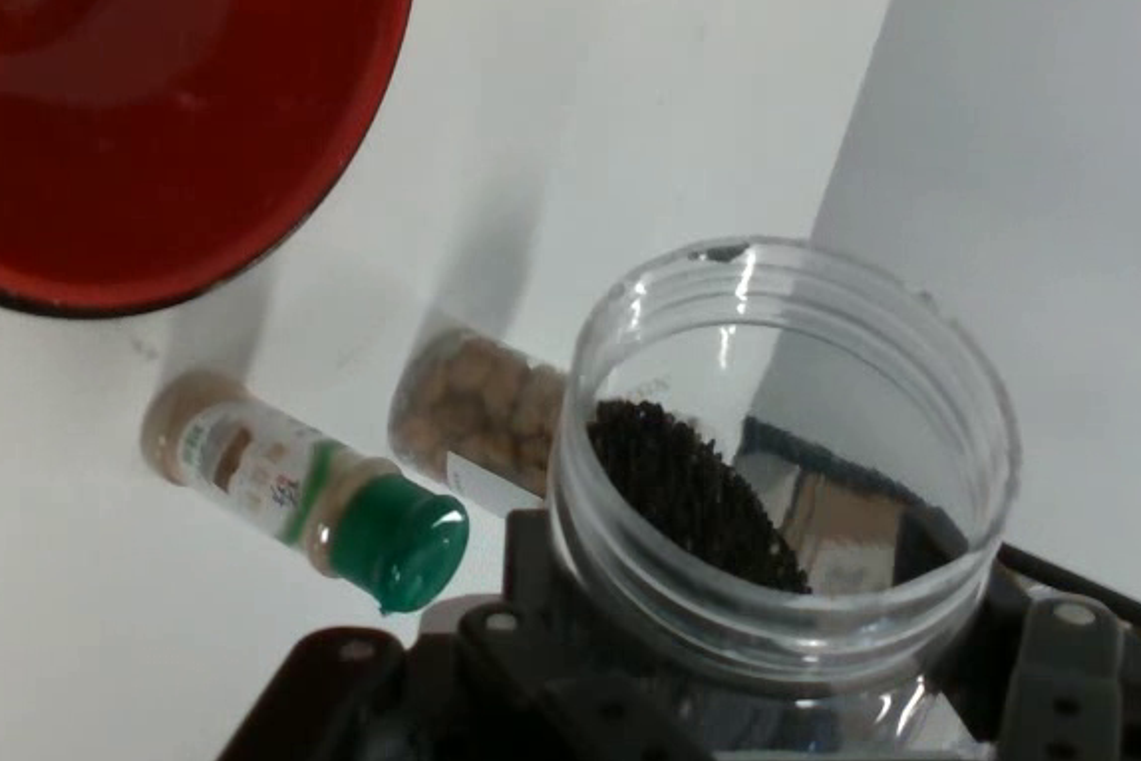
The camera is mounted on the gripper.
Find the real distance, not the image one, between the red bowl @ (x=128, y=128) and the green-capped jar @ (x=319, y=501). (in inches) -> 4.4
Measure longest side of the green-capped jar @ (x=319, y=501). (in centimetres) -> 10.7
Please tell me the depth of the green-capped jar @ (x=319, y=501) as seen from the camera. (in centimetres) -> 33.9
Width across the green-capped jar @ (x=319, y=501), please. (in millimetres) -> 33
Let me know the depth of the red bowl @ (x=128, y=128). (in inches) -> 11.6
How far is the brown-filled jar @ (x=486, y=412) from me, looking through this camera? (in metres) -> 0.461
